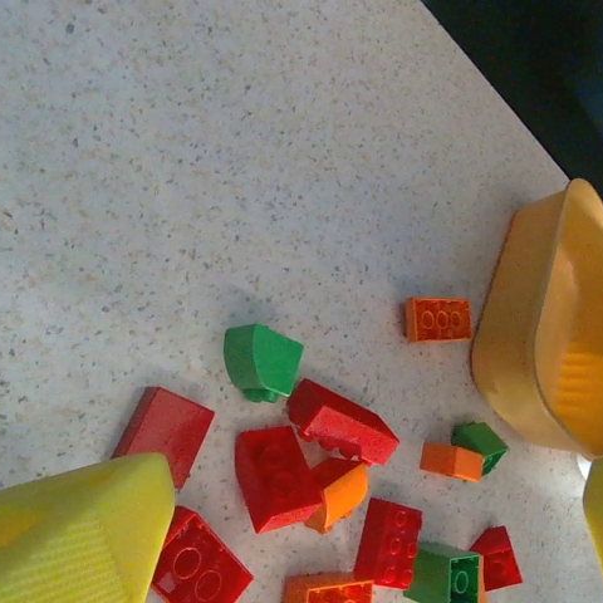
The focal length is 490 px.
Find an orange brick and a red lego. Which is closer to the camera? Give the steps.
Orange brick: at (436, 319), depth ~ 35.5 cm
Red lego: at (327, 417), depth ~ 26.4 cm
Compare the depths: 26.4 < 35.5
Closer: red lego
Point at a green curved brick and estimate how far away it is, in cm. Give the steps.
Location: (263, 358)
Opposite edges: (263, 325), (263, 400)
Apparent size = 400 - 325 = 75 px
True size ~ 3.8 cm
Depth = focal length * true size / apparent size = 490 * 3.8 / 75 = 24.8 cm
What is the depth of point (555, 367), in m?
0.501
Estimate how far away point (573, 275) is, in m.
0.540
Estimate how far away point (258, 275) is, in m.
0.285
